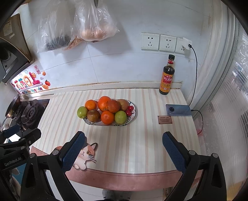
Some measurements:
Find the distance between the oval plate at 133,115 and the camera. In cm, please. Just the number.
44.9
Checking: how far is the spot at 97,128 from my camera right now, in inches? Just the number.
17.5
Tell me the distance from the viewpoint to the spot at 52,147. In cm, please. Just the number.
37.4
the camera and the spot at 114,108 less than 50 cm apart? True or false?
true
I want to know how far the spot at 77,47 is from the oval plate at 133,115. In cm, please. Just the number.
45.0
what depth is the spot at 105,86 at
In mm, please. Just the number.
594
